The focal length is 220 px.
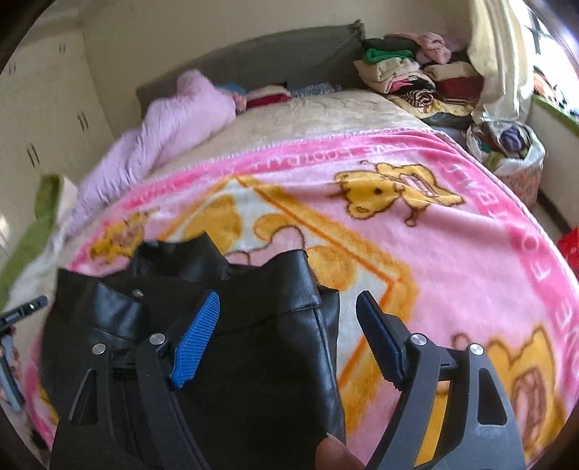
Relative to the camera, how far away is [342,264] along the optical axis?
0.246 metres

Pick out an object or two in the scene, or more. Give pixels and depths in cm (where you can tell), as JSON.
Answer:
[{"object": "blanket", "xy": [452, 253], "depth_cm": 21.0}, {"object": "jacket", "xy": [235, 361]}]

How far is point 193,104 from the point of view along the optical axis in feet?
2.579

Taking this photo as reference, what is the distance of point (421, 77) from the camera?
0.913m

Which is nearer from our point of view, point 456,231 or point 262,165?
point 456,231

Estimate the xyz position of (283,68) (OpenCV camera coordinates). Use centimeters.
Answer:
(-3.7, -134.5, 139.2)

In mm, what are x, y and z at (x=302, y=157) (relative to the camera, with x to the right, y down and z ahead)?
(33, -182, 483)

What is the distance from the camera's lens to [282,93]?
4.362ft

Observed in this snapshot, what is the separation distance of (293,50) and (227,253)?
5.905 feet

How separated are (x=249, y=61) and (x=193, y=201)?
1.654 meters

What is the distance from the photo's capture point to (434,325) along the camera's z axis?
16.0 centimetres

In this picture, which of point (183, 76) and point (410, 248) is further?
point (183, 76)

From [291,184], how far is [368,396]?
32.7 centimetres

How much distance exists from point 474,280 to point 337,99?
121.0 cm

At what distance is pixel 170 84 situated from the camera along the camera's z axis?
1470 mm

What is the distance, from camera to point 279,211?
0.344 metres

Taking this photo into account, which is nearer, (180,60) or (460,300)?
(460,300)

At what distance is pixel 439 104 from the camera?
94.7 centimetres
